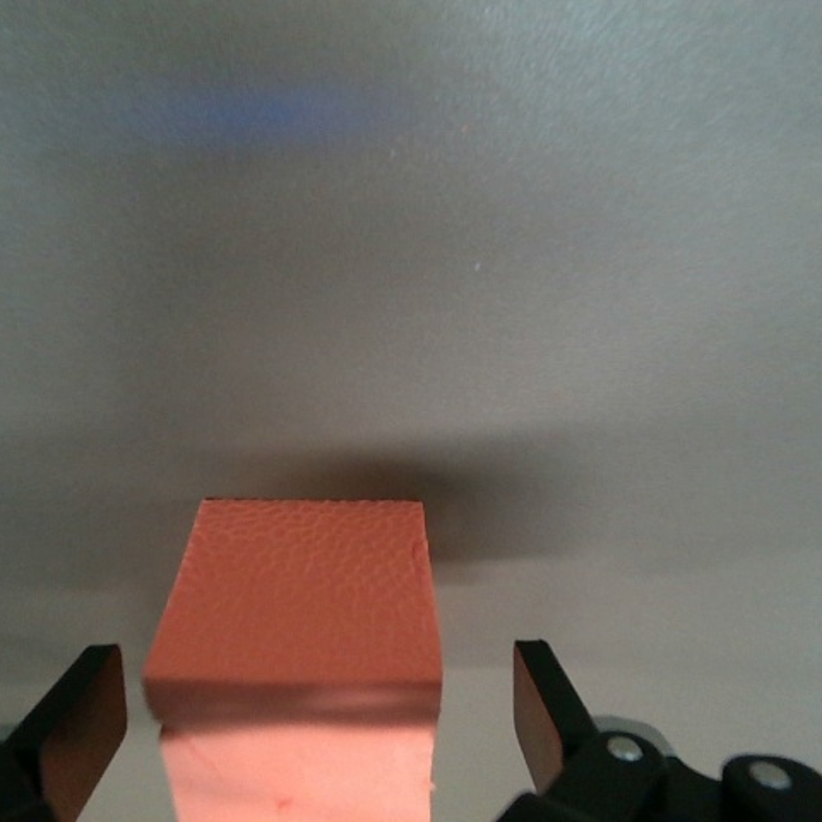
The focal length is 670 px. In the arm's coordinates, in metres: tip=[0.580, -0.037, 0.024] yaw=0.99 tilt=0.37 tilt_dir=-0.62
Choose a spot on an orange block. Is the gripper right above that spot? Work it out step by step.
Orange block: pixel (293, 637)
Spot straight below the gripper: (320, 654)
Offset right in the image ≈ -0.003 m
Offset up in the image ≈ 0.028 m
Image right, in the arm's axes = (cos(yaw), sin(yaw)) = (cos(0.99), sin(0.99)) = (0.549, 0.836)
Image up, in the arm's axes = (-sin(yaw), cos(yaw)) = (-0.836, 0.549)
Move = offset right · image right + offset up · image up = -0.003 · (0.549, 0.836) + 0.028 · (-0.836, 0.549) = (-0.025, 0.013) m
Target = tip + move = (0.580, -0.037) + (-0.025, 0.013) = (0.555, -0.024) m
Length of the move = √((-0.025)² + 0.013²) = 0.028 m
Lined up (within 0.02 m)? 0.028 ≥ 0.02, so no
